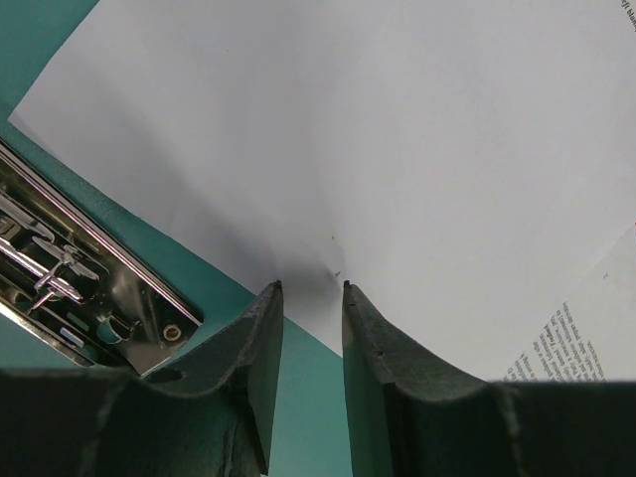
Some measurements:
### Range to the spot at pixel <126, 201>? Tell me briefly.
From the viewpoint of this photo, the spot at pixel <126, 201> is 126 millimeters away.

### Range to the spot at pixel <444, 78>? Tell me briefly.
From the viewpoint of this photo, the spot at pixel <444, 78> is 148 millimeters away.

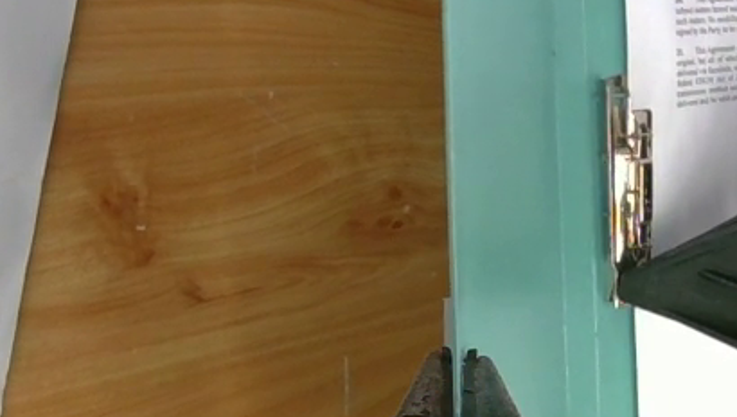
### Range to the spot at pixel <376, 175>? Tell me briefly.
From the viewpoint of this photo, the spot at pixel <376, 175> is 282 millimeters away.

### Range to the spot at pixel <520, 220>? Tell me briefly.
From the viewpoint of this photo, the spot at pixel <520, 220> is 301 millimeters away.

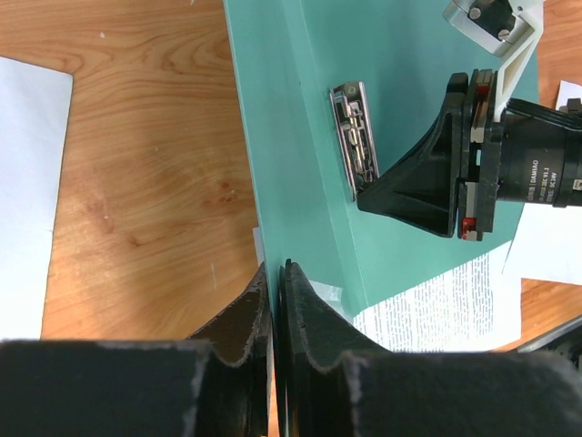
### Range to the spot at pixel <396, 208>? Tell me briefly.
From the viewpoint of this photo, the spot at pixel <396, 208> is 307 millimeters away.

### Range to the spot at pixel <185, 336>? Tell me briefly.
From the viewpoint of this photo, the spot at pixel <185, 336> is 313 millimeters away.

